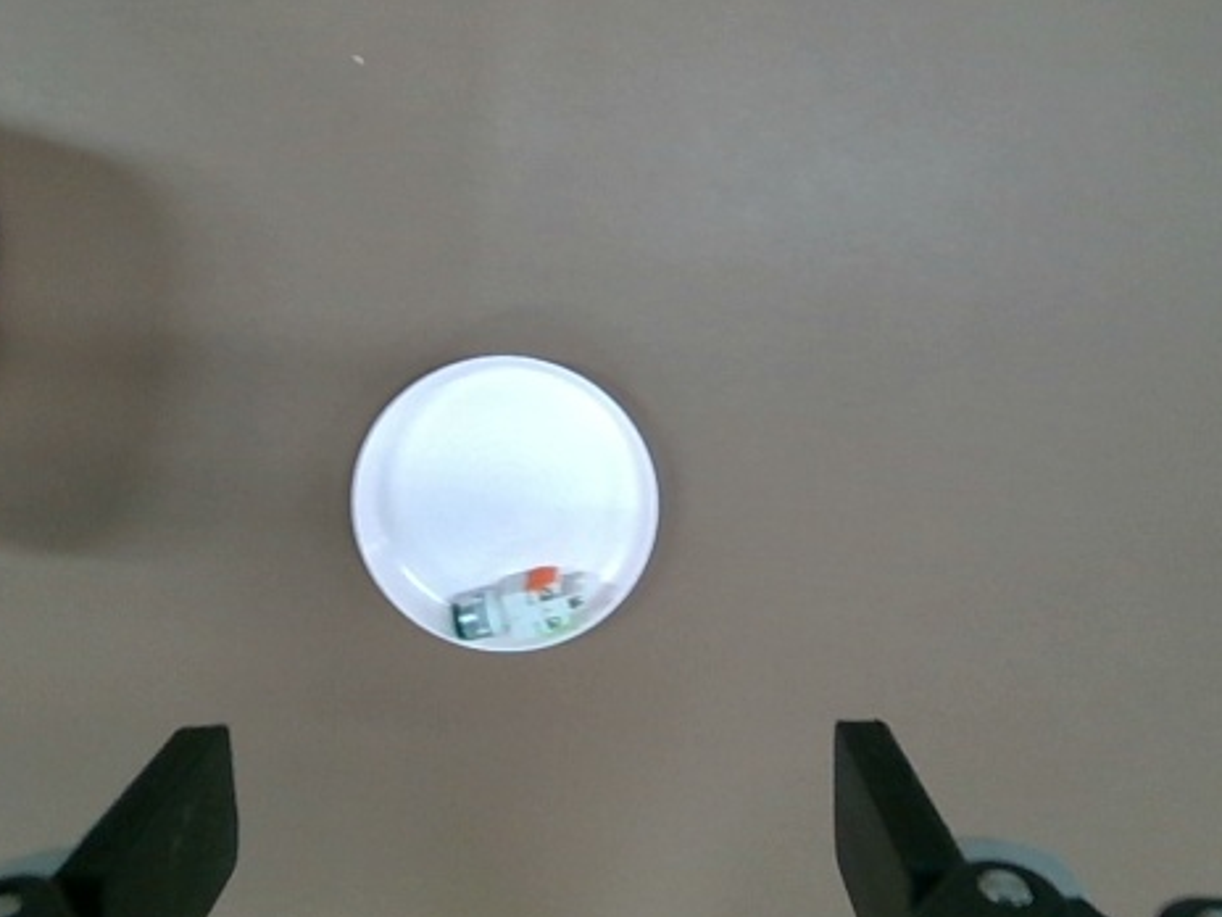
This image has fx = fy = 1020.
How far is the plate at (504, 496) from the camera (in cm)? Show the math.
Real size ~ 18.5 cm
Edges: (354, 503), (657, 503)
Size in pixels = 657 - 354 = 303 px
Distance = focal length * real size / size in pixels = 1020 * 18.5 / 303 = 62.3 cm
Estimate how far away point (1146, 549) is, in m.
0.64
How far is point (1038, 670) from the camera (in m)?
0.65
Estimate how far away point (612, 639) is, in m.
0.65
